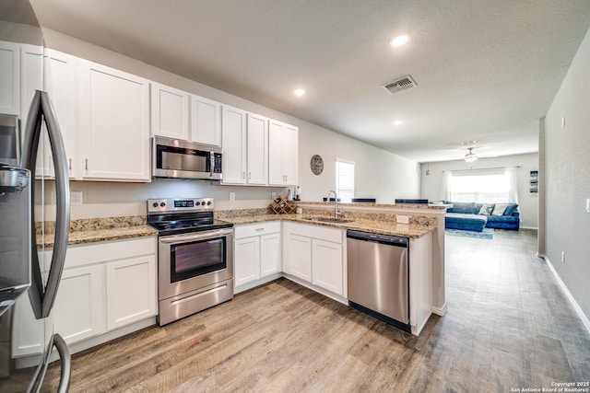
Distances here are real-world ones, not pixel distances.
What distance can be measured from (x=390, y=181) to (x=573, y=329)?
601 cm

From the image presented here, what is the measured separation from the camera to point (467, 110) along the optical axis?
3.85m

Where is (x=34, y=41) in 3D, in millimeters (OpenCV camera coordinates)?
(-905, -538, 777)

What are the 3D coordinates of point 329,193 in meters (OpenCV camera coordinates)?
(0.77, -0.06, 5.01)

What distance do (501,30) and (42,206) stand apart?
3359mm

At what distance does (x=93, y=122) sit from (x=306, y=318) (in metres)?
2.63

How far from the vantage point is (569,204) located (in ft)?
8.44

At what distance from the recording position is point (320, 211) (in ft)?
11.1

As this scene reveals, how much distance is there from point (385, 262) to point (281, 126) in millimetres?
2424

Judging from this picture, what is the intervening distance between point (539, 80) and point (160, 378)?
501 centimetres

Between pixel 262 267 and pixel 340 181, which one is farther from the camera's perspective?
pixel 340 181

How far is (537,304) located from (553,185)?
2.03 m

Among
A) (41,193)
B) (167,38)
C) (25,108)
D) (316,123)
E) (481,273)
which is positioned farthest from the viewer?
(316,123)

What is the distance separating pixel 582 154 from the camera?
2.13 metres

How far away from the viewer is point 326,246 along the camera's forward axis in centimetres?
257

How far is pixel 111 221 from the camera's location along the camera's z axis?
7.25 feet

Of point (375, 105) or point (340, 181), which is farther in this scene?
point (340, 181)

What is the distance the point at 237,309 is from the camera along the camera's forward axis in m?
2.37

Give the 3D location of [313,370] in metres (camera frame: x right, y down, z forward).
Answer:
(0.13, 1.23, 1.58)

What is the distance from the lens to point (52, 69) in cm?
174

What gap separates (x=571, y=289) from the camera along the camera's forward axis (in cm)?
248

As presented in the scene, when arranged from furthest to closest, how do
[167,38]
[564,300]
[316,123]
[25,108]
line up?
[316,123] > [564,300] > [167,38] > [25,108]

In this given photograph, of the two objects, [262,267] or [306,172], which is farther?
[306,172]
